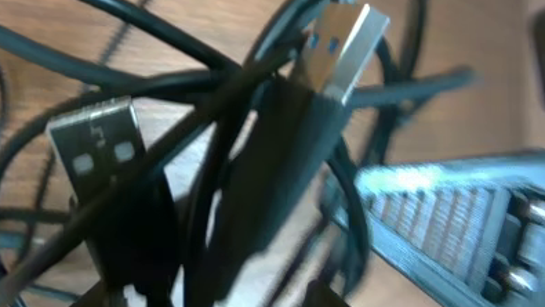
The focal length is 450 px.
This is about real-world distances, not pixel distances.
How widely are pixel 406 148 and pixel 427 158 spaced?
0.046 m

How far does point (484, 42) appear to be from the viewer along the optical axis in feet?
1.941

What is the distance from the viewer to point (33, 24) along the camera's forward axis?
177 mm

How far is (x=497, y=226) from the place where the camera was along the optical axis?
137 millimetres

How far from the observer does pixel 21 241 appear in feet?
0.574

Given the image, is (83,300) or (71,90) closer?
(83,300)

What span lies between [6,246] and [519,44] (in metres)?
0.739

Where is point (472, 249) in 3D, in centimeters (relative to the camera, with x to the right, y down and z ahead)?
(5.7, 2.8, 13.7)

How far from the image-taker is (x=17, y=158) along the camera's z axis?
173 mm

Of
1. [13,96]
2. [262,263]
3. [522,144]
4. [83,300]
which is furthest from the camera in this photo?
[522,144]

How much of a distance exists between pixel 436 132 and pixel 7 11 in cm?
42.3

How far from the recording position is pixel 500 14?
631mm

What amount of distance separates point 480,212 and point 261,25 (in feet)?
0.615

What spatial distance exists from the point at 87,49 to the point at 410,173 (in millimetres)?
147

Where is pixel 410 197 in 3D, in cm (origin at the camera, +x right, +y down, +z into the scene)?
(4.0, 1.3, 13.7)

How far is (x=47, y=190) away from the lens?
0.183m

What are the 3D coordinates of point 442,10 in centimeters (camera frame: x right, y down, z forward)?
(17.7, -15.1, 48.9)

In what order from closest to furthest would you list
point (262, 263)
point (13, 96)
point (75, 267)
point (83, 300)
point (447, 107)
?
point (83, 300)
point (13, 96)
point (75, 267)
point (262, 263)
point (447, 107)

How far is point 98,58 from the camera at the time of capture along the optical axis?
0.654 feet

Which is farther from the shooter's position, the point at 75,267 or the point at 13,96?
the point at 75,267

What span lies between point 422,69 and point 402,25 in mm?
57

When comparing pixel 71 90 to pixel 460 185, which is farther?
pixel 71 90

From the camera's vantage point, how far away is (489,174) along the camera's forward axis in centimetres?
13.6
